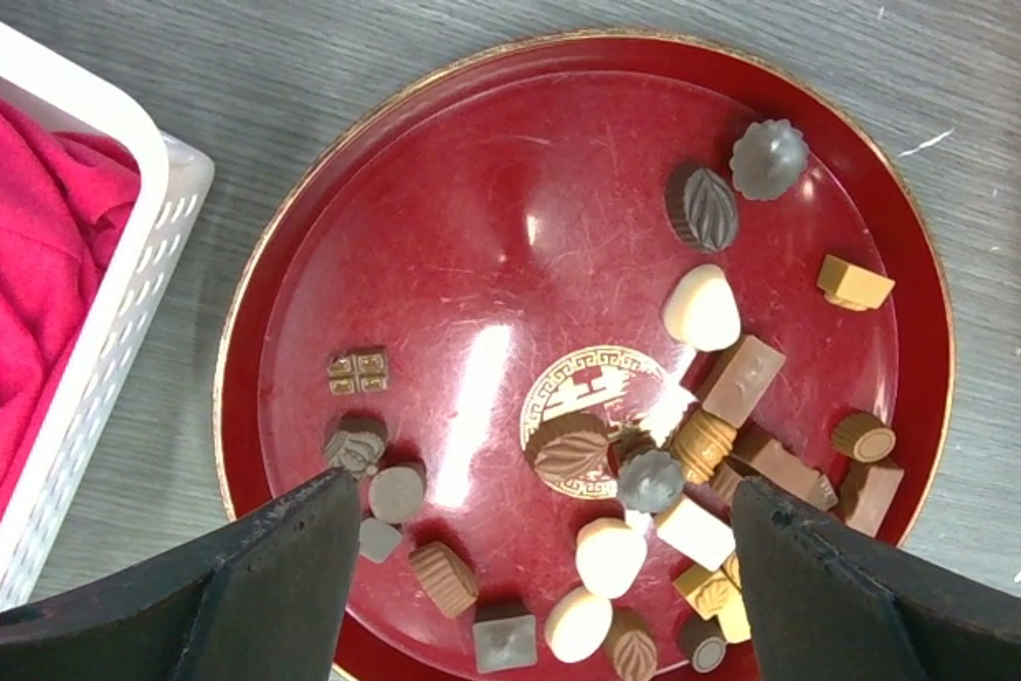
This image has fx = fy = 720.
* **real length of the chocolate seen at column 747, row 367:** 3.6 cm.
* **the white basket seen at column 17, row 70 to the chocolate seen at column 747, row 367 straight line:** 25.1 cm.
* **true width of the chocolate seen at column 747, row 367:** 2.4 cm.
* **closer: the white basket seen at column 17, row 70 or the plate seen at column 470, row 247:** The white basket.
